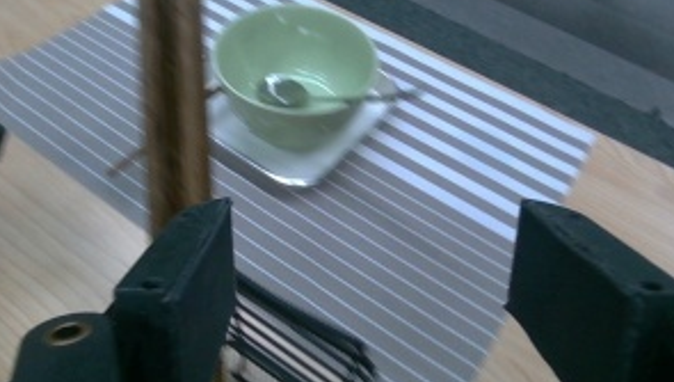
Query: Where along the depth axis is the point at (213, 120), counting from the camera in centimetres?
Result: 40.5 centimeters
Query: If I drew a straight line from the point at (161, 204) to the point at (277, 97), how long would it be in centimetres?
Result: 23.0 centimeters
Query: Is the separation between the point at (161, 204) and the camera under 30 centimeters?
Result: Yes
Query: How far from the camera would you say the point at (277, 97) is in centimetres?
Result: 38.8 centimeters
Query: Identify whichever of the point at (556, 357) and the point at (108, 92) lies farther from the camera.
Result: The point at (108, 92)
